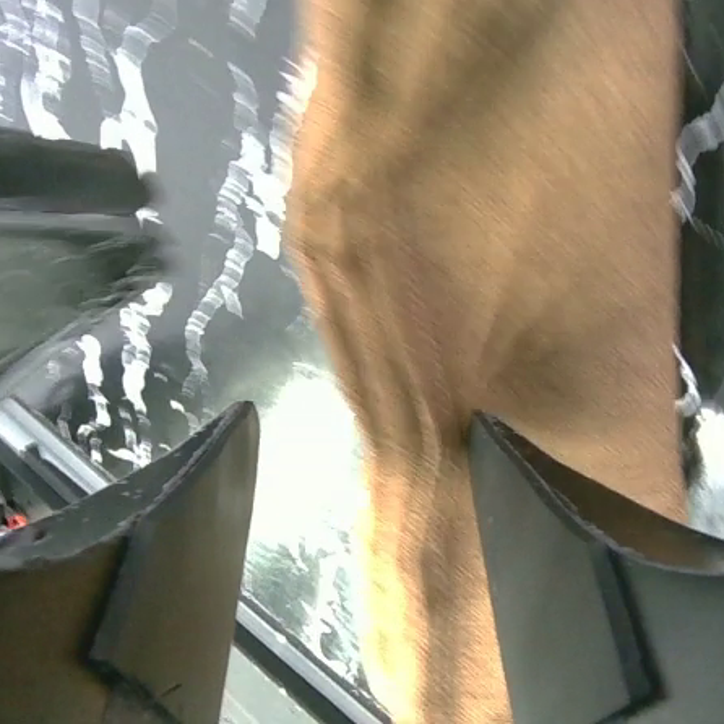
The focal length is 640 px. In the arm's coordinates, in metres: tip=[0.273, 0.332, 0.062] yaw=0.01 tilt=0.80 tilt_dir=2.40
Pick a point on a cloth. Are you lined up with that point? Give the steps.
Cloth: pixel (481, 228)
Going straight down, the gripper lands at: (361, 420)
Gap right in the picture ≈ 0.019 m
Gap up in the picture ≈ 0.045 m
Picture right, in the arm's axes = (cos(yaw), sin(yaw)) = (cos(0.01), sin(0.01)) = (1.000, 0.010)
Picture up, in the arm's axes = (-sin(yaw), cos(yaw)) = (-0.010, 1.000)
Move = gap right × picture right + gap up × picture up = 0.019 × (1.000, 0.010) + 0.045 × (-0.010, 1.000) = (0.019, 0.045) m
Target = tip + move = (0.273, 0.332) + (0.019, 0.045) = (0.292, 0.377) m
Distance to move = √(0.019² + 0.045²) = 0.049 m
Lined up (within 0.02 m)? 0.049 ≥ 0.02, so no
